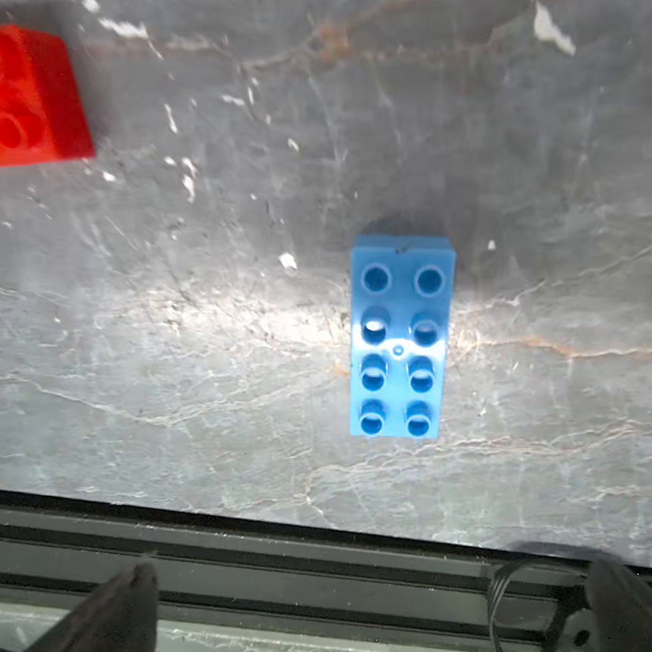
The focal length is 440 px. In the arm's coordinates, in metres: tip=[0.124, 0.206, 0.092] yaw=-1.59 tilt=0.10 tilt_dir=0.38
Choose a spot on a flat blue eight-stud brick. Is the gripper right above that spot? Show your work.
Flat blue eight-stud brick: at (400, 336)
Going straight down, the gripper lands at: (385, 422)
Gap right in the picture ≈ 0.004 m
Gap up in the picture ≈ 0.029 m
Picture right, in the arm's axes = (cos(yaw), sin(yaw)) = (cos(-1.59), sin(-1.59)) = (-0.019, -1.000)
Picture up, in the arm's axes = (-sin(yaw), cos(yaw)) = (1.000, -0.019)
Move = gap right · picture right + gap up · picture up = 0.004 · (-0.019, -1.000) + 0.029 · (1.000, -0.019) = (0.029, -0.005) m
Target = tip + move = (0.124, 0.206) + (0.029, -0.005) = (0.153, 0.201) m
Distance to move = √(0.029² + (-0.005)²) = 0.029 m
Lined up (within 0.02 m)? 0.029 ≥ 0.02, so no
